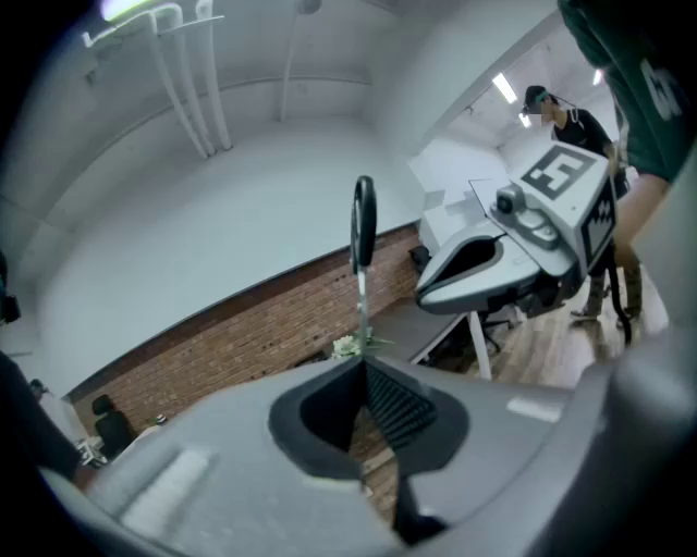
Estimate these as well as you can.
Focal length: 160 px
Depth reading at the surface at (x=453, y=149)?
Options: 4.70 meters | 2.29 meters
2.29 meters
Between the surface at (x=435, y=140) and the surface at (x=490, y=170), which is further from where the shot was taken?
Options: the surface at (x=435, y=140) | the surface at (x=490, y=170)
the surface at (x=490, y=170)
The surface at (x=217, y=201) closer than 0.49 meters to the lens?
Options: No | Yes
No
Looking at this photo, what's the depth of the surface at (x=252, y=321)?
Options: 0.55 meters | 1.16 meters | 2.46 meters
1.16 meters
